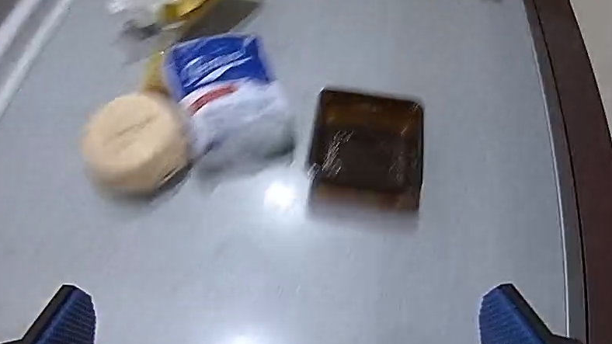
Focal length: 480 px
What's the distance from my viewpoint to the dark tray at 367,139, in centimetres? 23.8 cm
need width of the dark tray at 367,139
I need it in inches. 2.2 in
